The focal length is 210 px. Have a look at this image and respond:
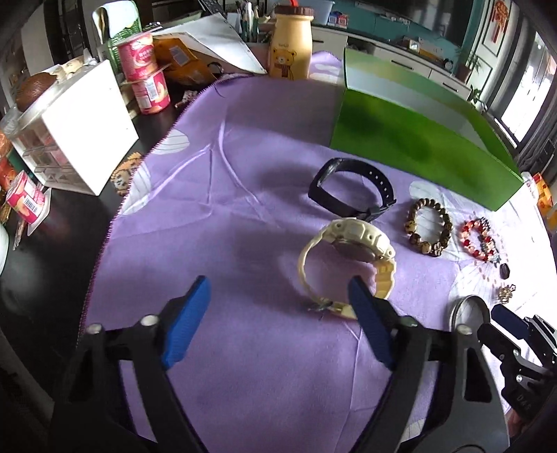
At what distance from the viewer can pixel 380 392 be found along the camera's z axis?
10.0cm

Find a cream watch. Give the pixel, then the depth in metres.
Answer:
(344, 258), 0.150 metres

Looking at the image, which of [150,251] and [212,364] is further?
[150,251]

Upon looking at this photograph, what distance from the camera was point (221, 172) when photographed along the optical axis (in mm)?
185

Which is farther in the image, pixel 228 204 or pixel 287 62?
pixel 287 62

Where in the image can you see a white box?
(80, 136)

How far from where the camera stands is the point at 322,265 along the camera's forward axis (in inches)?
5.83

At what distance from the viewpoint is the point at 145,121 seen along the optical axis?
24.1cm

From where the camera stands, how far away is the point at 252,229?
15.9 centimetres

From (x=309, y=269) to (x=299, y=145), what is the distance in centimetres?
12.9

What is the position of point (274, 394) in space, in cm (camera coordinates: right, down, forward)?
(-0.3, 10.9, 10.1)

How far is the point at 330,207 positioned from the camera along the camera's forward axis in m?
0.162

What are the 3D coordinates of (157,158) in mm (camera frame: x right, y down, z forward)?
(-124, -64, 188)

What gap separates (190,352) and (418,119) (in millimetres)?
258

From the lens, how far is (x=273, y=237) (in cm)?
15.7

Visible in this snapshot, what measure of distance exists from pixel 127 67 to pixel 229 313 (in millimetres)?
311

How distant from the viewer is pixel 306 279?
0.468 ft

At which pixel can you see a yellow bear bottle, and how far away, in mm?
(290,52), 257 mm

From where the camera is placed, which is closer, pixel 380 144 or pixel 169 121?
pixel 380 144

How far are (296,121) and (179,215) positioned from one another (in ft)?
0.551
